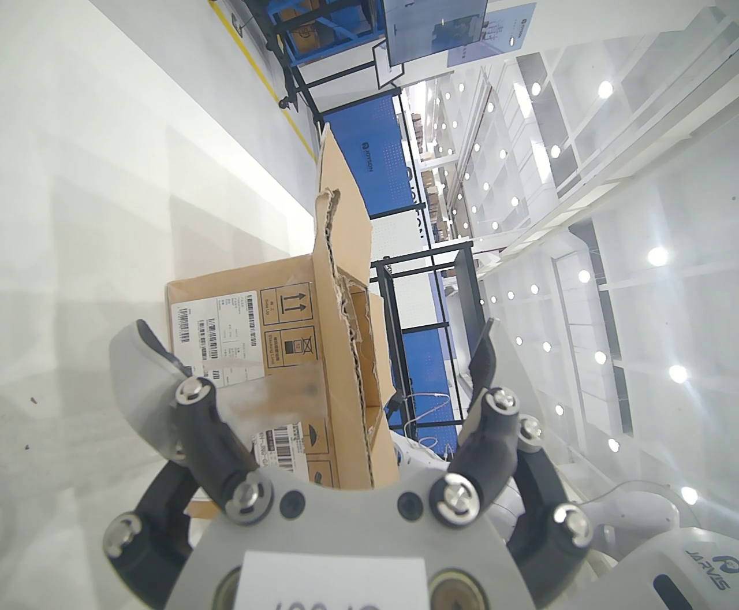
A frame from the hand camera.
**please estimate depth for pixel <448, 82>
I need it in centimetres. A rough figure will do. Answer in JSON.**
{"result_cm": 424}

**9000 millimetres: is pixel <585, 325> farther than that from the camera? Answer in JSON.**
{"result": false}

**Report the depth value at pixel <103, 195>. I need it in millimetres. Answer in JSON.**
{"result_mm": 220}

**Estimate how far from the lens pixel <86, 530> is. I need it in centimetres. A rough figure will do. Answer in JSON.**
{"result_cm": 16}

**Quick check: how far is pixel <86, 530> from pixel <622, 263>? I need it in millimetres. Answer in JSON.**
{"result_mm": 5360}

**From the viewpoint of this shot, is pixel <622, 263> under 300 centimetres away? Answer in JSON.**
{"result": false}

